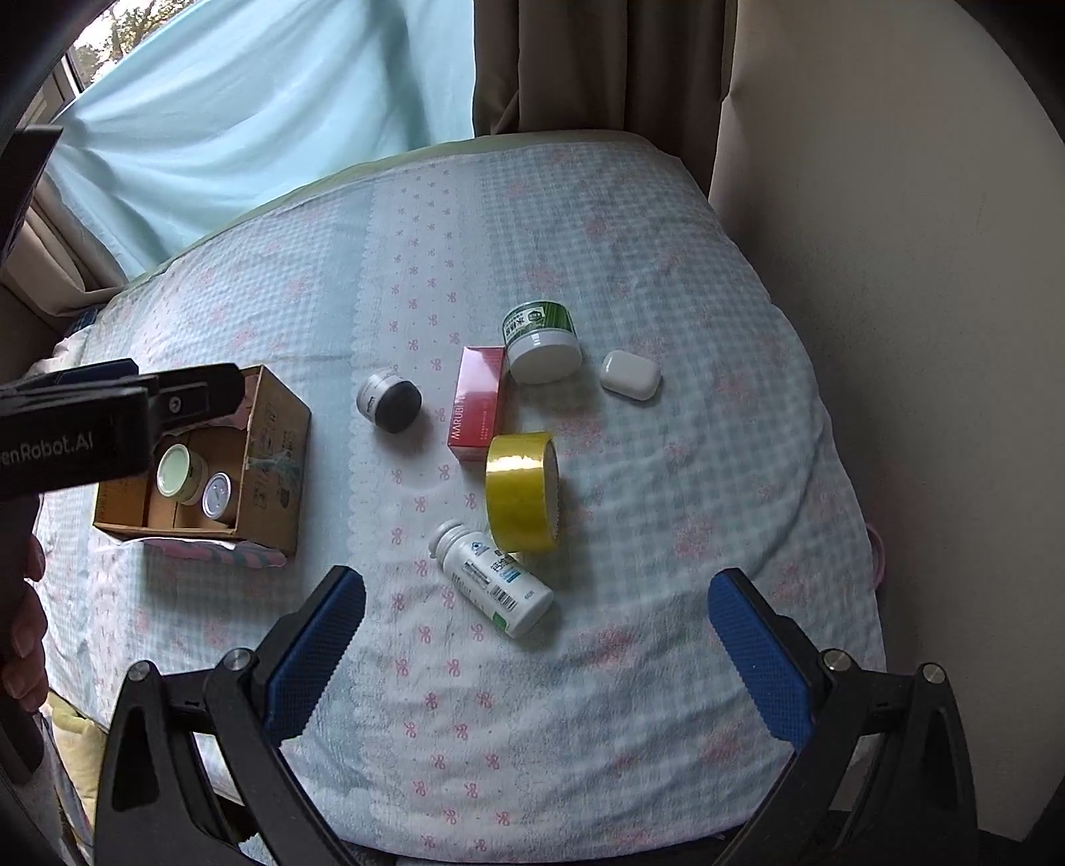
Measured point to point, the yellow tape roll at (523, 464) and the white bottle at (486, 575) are 9.1cm apart.
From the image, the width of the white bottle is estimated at 4.6cm.
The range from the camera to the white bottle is 29.8cm.
